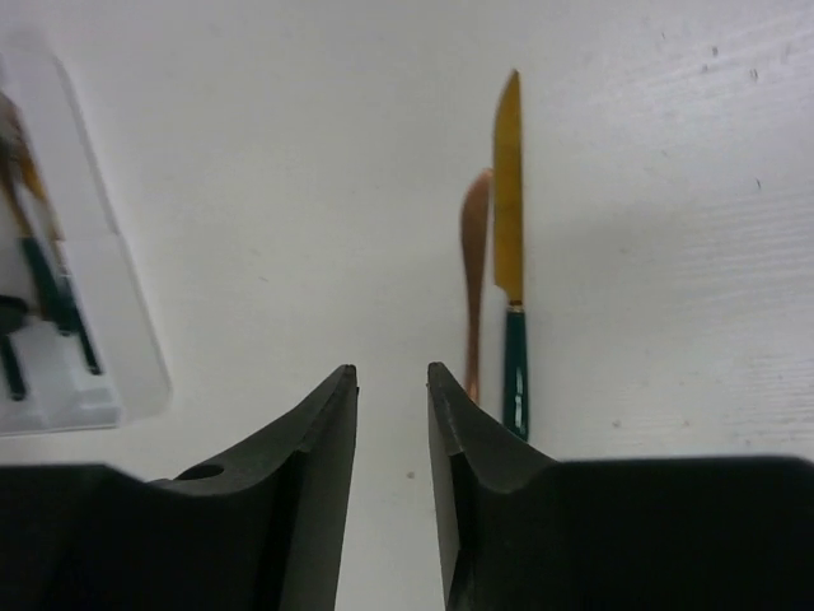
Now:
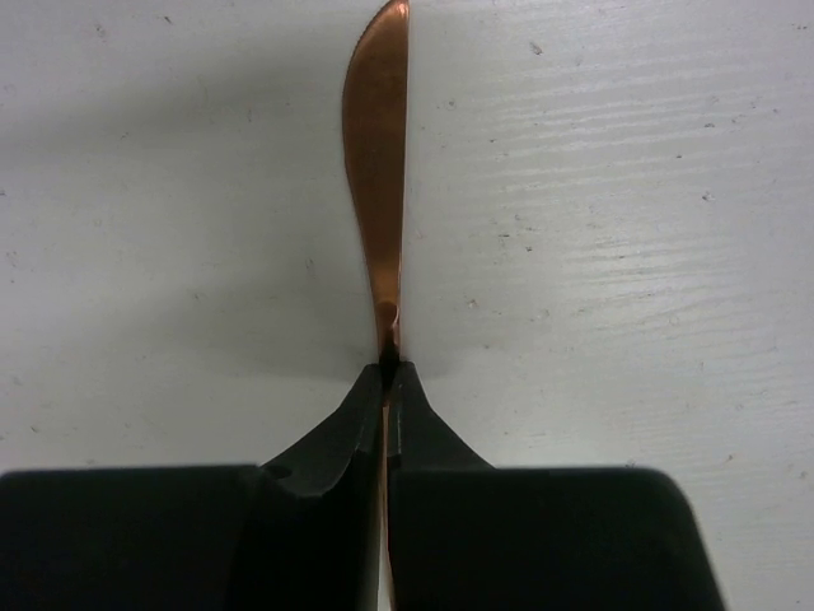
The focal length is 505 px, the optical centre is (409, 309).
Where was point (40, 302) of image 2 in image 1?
[304, 307]
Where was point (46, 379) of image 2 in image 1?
[298, 348]
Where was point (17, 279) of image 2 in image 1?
[297, 296]
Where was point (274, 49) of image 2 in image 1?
[410, 194]
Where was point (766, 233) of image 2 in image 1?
[655, 270]
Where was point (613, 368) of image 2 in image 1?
[585, 351]
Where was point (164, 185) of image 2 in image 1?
[362, 252]
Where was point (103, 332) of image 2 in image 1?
[327, 323]
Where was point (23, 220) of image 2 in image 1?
[305, 269]
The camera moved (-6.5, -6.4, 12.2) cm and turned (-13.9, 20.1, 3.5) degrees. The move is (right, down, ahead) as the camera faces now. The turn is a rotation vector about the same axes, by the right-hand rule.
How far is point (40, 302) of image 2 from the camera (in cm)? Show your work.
In image 1: (304, 307)
Lens distortion: small
Corrected for the turn = (304, 307) rotated by (13.9, -20.1, -3.5) degrees = (83, 184)
Parallax in y = 184 - 302 = -118 px
Pixels from centre = 184 - 309 = -125 px
Depth = (focal length × move down - pixels from centre × move ahead) / parallax = (505 × (-6.4) - (-125) × 12.2) / (-118) = (-3232 - (-1525)) / (-118) = -1707 / (-118) = 14.5 cm
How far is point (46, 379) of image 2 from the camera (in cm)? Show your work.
In image 1: (298, 348)
Lens distortion: small
Corrected for the turn = (298, 348) rotated by (13.9, -20.1, -3.5) degrees = (83, 234)
Parallax in y = 234 - 379 = -145 px
Pixels from centre = 234 - 309 = -75 px
Depth = (focal length × move down - pixels from centre × move ahead) / parallax = (505 × (-6.4) - (-75) × 12.2) / (-145) = (-3232 - (-915)) / (-145) = -2317 / (-145) = 16.0 cm
